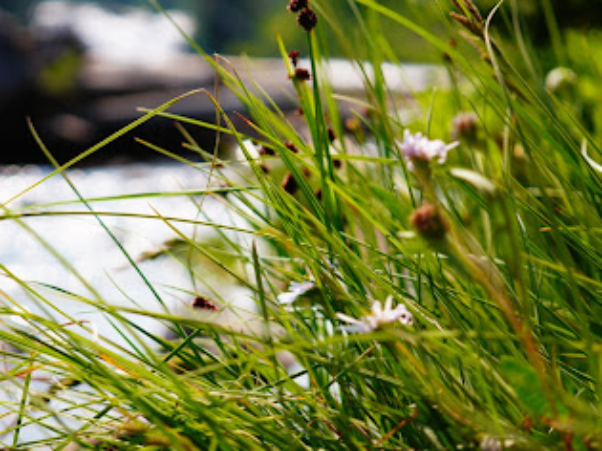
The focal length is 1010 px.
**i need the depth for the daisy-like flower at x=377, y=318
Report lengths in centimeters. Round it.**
42 cm.

